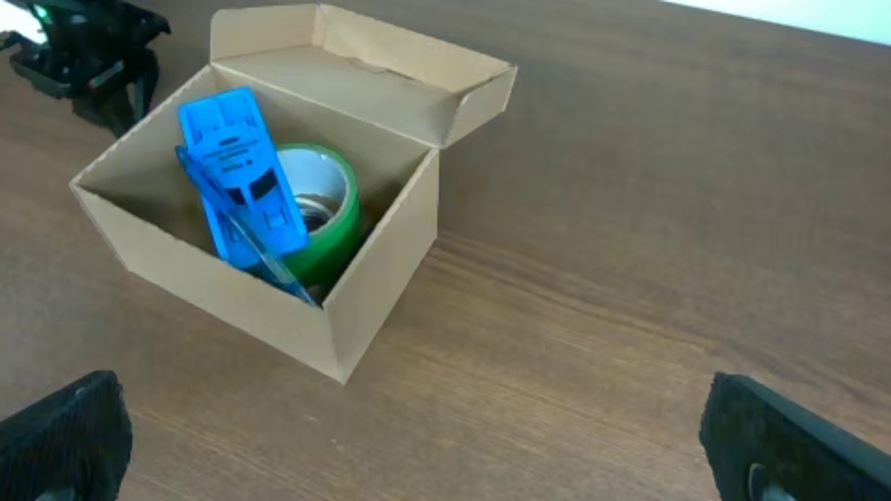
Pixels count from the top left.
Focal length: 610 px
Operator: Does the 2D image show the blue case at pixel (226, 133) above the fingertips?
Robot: yes
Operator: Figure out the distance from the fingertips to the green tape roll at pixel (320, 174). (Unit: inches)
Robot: 13.7 in
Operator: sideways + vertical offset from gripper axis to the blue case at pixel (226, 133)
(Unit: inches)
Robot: left 5.2 in and down 2.6 in
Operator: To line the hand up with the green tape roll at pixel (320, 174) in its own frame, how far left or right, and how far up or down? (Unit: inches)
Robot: left 2.9 in and down 4.1 in
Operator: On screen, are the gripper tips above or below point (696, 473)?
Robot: above
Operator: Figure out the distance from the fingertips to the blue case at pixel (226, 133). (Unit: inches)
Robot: 13.4 in
